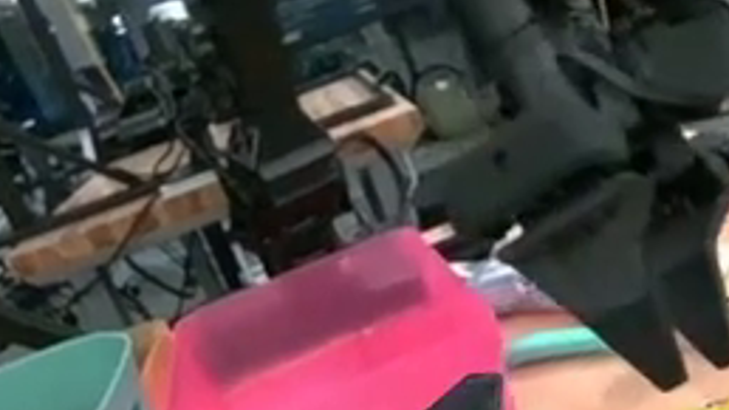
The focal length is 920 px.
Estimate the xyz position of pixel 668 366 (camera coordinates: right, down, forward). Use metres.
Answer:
(0.108, 0.057, 0.314)

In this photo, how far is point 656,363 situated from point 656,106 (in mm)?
106

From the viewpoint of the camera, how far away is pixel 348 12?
458.1 centimetres

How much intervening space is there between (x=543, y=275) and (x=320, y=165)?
1.328ft

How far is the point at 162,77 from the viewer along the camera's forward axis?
180.8 centimetres

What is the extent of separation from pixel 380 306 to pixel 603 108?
0.415 m

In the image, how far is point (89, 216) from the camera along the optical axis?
190.1 cm

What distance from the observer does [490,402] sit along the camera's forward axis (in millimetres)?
96

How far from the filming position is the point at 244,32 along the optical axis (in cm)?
66.6

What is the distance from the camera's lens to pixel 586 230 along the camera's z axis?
1.052 feet

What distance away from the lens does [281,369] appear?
72.1 cm

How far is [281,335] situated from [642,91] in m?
0.431

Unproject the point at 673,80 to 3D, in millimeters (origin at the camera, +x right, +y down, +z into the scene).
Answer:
(121, -49, 350)

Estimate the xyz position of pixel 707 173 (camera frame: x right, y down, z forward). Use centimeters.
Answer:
(15.5, -1.5, 40.0)

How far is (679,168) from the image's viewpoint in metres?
0.404

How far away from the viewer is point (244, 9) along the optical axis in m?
0.659

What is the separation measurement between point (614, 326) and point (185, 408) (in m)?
0.342
